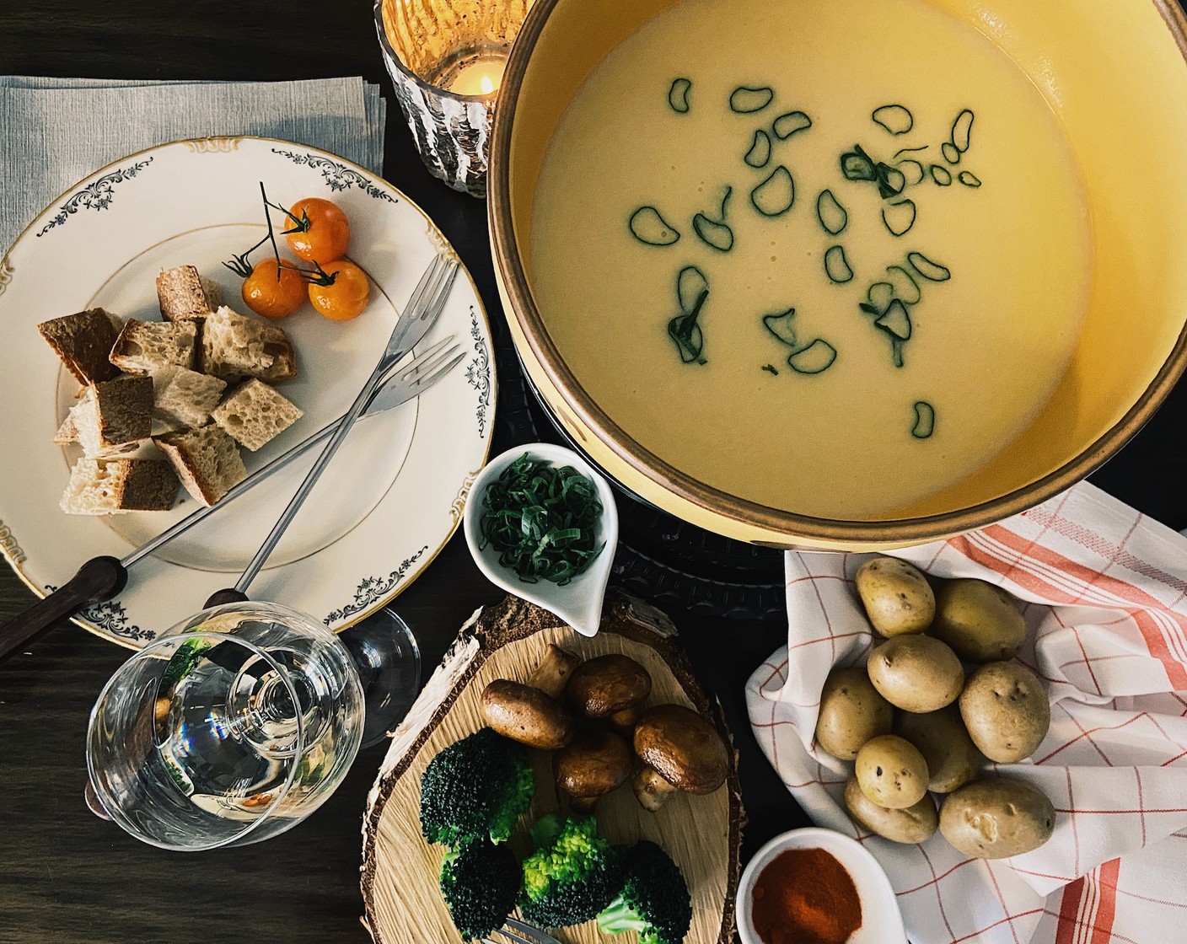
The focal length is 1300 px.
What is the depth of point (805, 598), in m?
0.579
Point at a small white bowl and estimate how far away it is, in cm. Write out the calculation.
Location: (547, 592)
Endpoints: (505, 453), (595, 633)
Span in pixels = √((595 − 505)² + (633 − 453)²) = 201 px
True span ≈ 8.8 cm
Depth = focal length × true span ÷ span in pixels = 1300 × 8.8 ÷ 201 = 56.9 cm
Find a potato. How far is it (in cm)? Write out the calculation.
Location: (997, 818)
Endpoints: (940, 821), (1055, 816)
Span in pixels = √((1055 − 940)² + (821 − 816)²) = 115 px
True span ≈ 5.0 cm
Depth = focal length × true span ÷ span in pixels = 1300 × 5.0 ÷ 115 = 56.5 cm
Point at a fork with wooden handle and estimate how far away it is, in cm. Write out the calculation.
Location: (390, 355)
Endpoints: (217, 604), (453, 263)
Span in pixels = √((453 − 217)² + (604 − 263)²) = 415 px
True span ≈ 19.7 cm
Depth = focal length × true span ÷ span in pixels = 1300 × 19.7 ÷ 415 = 61.7 cm
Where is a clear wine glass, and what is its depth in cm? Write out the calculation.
Location: (224, 729)
Endpoints: (99, 798), (351, 658)
Span in pixels = √((351 − 99)² + (798 − 658)²) = 288 px
True span ≈ 13.0 cm
Depth = focal length × true span ÷ span in pixels = 1300 × 13.0 ÷ 288 = 58.7 cm
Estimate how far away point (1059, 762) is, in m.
0.606
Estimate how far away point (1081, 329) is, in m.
0.493
